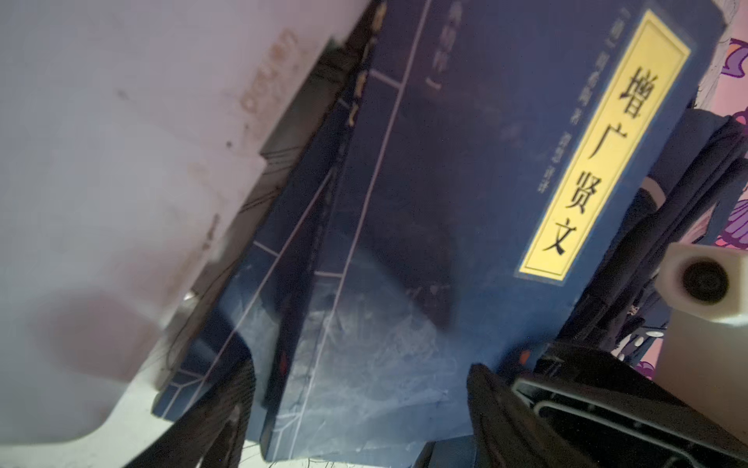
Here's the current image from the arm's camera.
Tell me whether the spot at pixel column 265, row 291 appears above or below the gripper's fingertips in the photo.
In the photo, the spot at pixel column 265, row 291 is above the gripper's fingertips.

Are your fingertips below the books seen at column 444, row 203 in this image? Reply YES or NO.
YES.

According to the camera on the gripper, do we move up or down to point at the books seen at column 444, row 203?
Head up to aim at the books seen at column 444, row 203.

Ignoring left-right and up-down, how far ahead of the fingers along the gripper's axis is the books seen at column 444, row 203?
I'd say 12 mm.

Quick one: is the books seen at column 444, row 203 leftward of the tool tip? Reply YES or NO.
NO

